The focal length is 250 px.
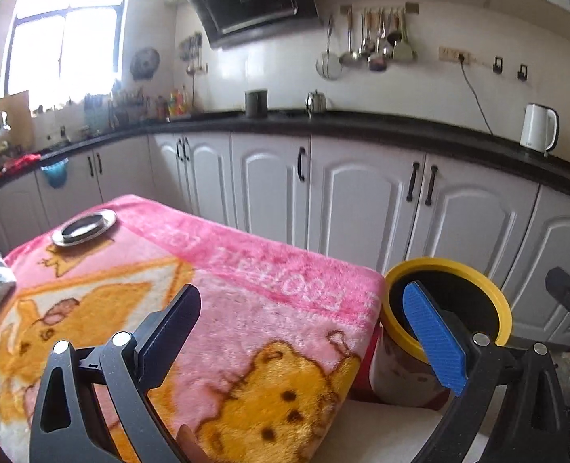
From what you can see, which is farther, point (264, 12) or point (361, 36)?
point (264, 12)

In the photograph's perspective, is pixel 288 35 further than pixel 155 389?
Yes

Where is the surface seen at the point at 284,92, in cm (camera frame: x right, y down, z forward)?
(-1.2, -85.2, 136.0)

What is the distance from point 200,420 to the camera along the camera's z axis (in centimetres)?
17.0

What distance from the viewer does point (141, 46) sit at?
4.728ft

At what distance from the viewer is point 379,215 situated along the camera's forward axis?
0.788 m

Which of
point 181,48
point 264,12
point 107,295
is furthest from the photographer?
point 181,48

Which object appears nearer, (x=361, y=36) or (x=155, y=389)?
(x=155, y=389)

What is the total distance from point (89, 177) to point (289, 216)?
4.067 ft

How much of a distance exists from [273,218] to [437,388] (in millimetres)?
882

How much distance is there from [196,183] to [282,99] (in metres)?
0.727

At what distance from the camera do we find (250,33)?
1.206 metres

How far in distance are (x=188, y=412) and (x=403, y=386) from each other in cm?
38.9

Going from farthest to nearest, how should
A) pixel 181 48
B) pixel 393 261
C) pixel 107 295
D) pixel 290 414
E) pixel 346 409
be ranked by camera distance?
1. pixel 181 48
2. pixel 393 261
3. pixel 107 295
4. pixel 346 409
5. pixel 290 414

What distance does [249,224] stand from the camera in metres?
1.169

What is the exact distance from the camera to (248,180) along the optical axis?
3.473ft

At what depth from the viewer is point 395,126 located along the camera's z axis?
0.803 m

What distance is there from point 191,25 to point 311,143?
1897 millimetres

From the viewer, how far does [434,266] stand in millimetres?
457

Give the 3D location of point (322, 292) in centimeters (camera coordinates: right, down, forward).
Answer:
(5.2, 8.6, 33.8)

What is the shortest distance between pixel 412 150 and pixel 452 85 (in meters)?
0.646

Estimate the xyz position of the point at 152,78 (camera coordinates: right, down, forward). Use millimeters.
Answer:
(-1198, -1321, 1658)

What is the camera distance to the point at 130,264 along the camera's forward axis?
1.246 ft
